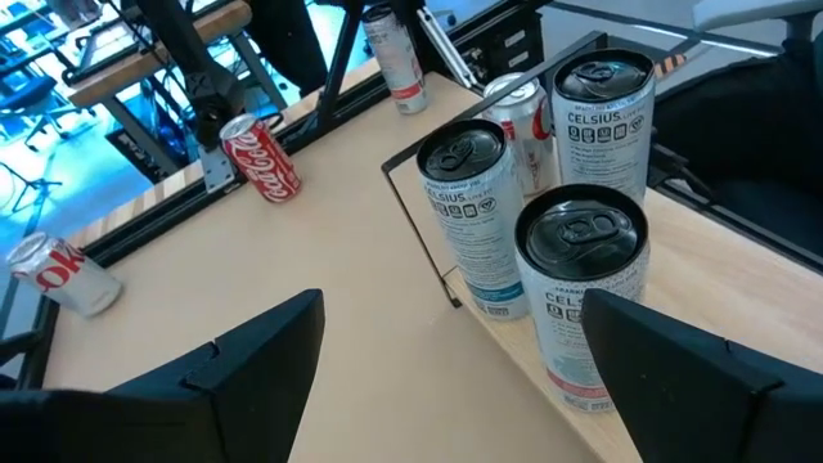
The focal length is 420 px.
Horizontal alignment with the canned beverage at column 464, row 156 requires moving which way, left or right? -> right
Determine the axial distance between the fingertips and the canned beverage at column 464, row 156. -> 14.5 cm
